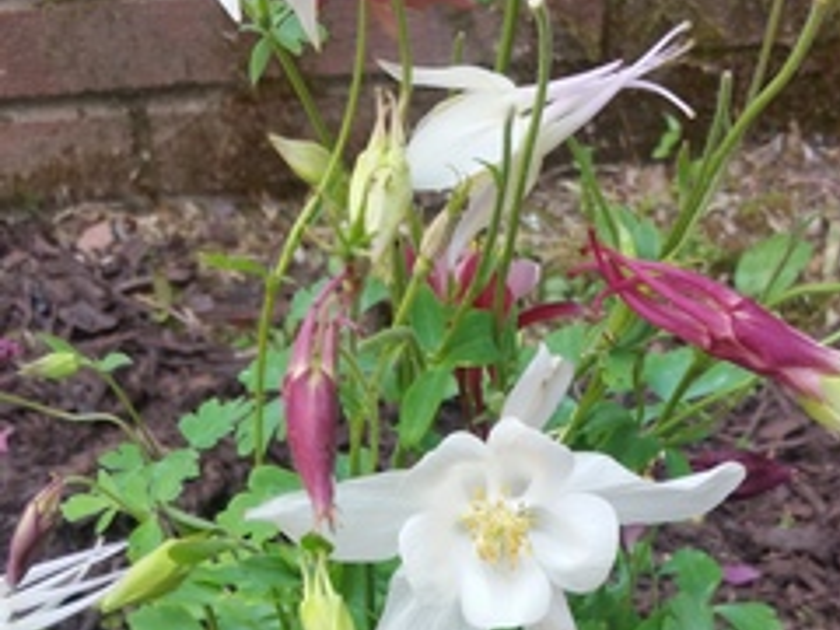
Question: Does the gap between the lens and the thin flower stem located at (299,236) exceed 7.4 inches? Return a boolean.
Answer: True

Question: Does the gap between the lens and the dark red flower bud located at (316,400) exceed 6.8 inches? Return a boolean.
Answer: True

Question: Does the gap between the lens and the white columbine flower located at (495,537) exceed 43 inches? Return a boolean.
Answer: False

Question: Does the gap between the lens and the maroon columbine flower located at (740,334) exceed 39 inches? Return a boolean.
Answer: False

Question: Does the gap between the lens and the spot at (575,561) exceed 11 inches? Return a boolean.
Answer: True

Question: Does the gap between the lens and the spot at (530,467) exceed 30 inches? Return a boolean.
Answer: False

